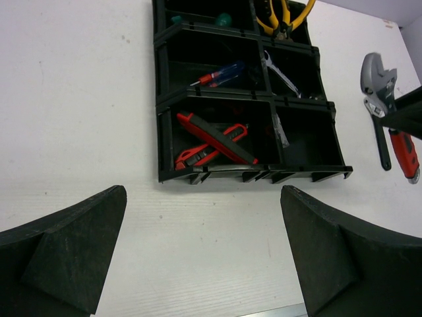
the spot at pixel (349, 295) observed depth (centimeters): 7.7
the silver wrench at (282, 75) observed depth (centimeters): 48.3
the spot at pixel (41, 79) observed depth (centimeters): 37.6
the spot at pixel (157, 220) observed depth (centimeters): 36.8
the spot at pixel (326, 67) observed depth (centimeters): 60.2
